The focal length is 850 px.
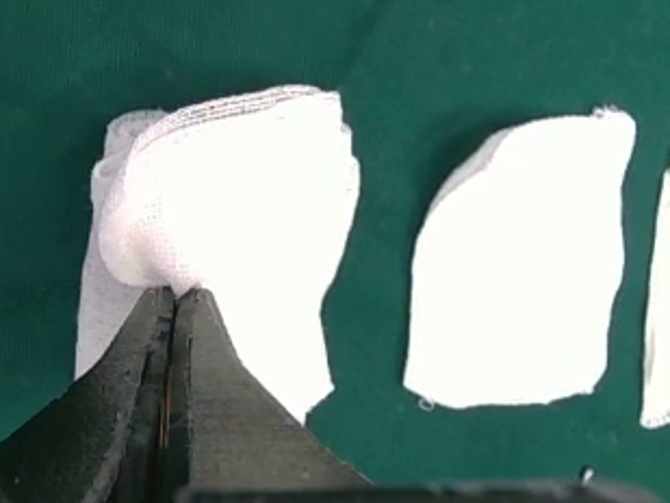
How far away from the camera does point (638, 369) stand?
0.21 meters

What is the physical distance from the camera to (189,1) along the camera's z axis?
5.40 inches

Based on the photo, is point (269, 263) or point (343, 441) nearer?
point (269, 263)

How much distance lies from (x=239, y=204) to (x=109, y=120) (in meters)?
0.03

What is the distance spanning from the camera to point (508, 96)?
0.17m

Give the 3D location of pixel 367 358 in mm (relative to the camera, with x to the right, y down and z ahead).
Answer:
(6, 22, 184)

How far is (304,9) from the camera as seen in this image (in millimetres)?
145

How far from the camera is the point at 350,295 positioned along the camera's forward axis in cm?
17.5

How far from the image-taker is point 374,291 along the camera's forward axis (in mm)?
177

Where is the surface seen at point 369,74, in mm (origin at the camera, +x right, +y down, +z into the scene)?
(6, -33, 155)

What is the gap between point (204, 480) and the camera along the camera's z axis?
0.237 feet

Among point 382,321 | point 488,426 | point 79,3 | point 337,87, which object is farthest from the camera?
point 488,426

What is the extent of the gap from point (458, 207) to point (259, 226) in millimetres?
44

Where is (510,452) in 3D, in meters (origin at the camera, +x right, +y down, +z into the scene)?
(0.041, 0.047, 0.211)

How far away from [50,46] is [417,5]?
6.6cm

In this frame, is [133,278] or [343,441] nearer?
[133,278]

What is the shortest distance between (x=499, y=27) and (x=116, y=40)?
7.3 centimetres

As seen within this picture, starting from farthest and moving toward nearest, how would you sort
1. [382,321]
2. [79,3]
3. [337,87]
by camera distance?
[382,321]
[337,87]
[79,3]

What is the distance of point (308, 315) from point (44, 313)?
50 mm

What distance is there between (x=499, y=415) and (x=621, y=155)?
6.5 cm

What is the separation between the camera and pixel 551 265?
0.615ft

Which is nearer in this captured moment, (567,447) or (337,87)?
(337,87)

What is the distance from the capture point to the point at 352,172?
16.2 centimetres
